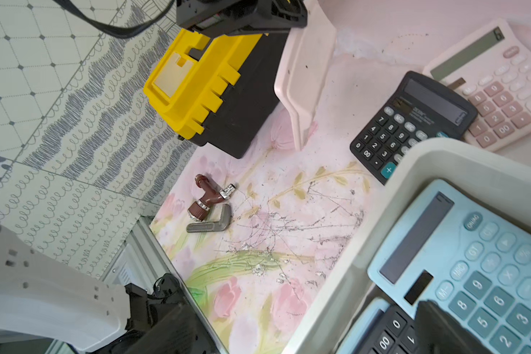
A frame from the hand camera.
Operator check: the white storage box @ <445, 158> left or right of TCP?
Right
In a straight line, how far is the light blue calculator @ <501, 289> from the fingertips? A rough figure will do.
Around 20 cm
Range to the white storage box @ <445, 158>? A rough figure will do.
Around 21 cm
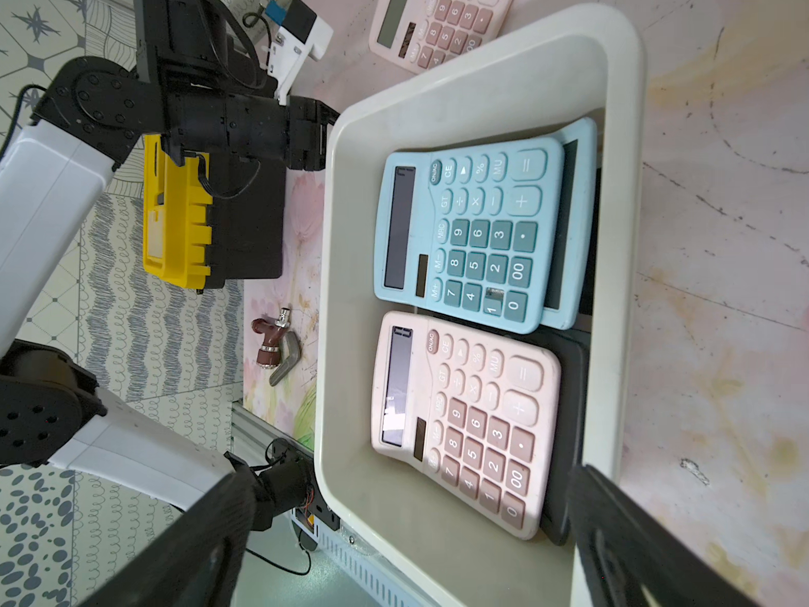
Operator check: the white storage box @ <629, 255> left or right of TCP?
Right
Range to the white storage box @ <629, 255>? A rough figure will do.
Around 14 cm
